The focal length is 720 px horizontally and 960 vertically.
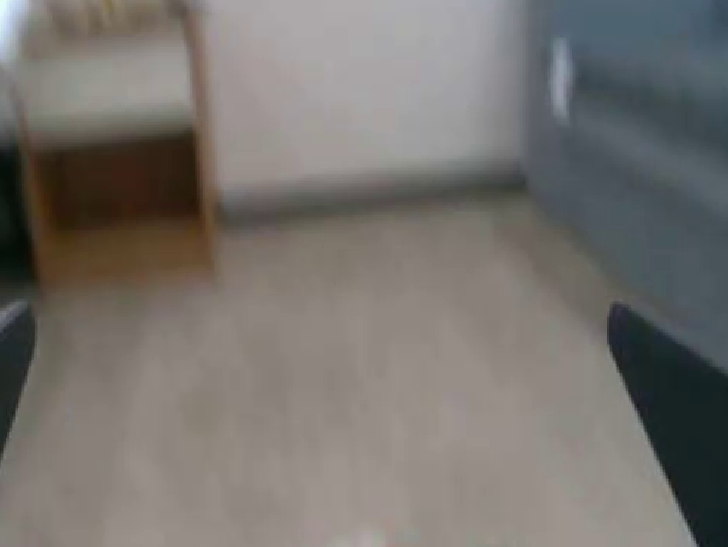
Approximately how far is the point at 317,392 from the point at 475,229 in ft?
2.42

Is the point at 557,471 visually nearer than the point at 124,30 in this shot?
Yes

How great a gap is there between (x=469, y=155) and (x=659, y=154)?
2.564 ft

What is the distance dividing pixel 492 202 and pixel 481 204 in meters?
0.03

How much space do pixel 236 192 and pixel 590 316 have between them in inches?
37.49

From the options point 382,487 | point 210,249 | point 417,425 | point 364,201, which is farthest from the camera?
point 364,201

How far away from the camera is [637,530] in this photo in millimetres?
869

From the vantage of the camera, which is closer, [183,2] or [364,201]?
[183,2]

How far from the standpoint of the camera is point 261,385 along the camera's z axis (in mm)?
1181

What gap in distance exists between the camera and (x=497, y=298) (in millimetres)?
1437

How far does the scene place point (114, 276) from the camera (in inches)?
62.76

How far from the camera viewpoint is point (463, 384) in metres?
1.16

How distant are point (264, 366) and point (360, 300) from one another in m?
0.29

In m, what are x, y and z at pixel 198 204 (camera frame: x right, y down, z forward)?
(-0.425, -0.133, 1.811)

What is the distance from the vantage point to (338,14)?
6.092 ft

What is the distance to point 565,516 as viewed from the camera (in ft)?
2.92

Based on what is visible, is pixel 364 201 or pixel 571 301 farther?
pixel 364 201

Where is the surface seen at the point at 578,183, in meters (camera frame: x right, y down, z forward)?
(0.436, -0.138, 1.581)

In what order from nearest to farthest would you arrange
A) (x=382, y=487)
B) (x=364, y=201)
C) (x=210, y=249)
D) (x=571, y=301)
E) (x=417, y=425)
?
1. (x=382, y=487)
2. (x=417, y=425)
3. (x=571, y=301)
4. (x=210, y=249)
5. (x=364, y=201)

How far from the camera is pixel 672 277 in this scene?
123.8 centimetres

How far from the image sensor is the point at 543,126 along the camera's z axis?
180.4 cm

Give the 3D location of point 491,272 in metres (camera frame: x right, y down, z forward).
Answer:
(0.258, -0.001, 1.555)

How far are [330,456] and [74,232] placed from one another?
0.98 m
